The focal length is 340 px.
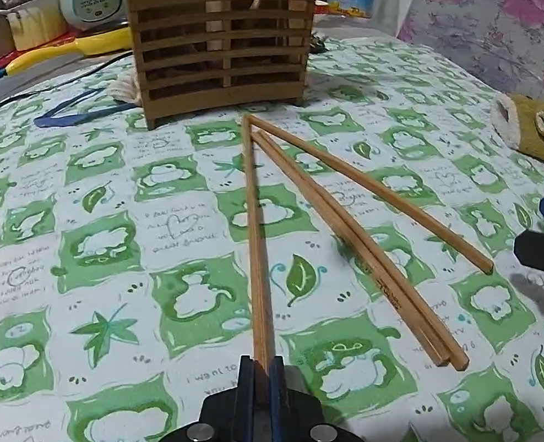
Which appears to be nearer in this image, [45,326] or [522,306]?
[45,326]

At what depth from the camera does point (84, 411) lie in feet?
0.318

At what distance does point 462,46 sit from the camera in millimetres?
572

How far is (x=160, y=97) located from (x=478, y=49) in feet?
2.114

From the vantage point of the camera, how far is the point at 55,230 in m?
0.164

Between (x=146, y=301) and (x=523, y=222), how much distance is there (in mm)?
251

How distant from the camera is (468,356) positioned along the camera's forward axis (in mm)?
125

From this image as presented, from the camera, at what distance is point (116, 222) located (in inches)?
6.71

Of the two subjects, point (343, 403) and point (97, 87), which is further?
point (97, 87)

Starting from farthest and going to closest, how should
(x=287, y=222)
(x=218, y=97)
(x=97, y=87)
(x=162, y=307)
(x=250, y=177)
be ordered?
(x=97, y=87), (x=218, y=97), (x=250, y=177), (x=287, y=222), (x=162, y=307)

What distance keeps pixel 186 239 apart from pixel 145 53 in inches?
6.02

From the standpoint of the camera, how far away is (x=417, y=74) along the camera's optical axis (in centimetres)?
41.7

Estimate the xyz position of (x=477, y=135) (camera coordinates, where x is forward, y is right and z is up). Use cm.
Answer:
(29.5, 20.8, 9.6)

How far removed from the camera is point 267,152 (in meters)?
0.226

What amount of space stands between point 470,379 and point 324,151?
0.553 ft

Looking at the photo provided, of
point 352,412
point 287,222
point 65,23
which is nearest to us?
point 352,412

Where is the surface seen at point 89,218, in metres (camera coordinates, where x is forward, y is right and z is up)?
(0.172, -0.102, 0.005)

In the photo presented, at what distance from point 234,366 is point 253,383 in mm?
23

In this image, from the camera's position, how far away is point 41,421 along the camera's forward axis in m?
0.090

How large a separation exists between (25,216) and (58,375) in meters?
0.117

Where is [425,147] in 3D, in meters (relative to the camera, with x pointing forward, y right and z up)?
(0.254, 0.124, 0.064)

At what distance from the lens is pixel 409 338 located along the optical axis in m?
0.132

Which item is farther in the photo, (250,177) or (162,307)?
(250,177)
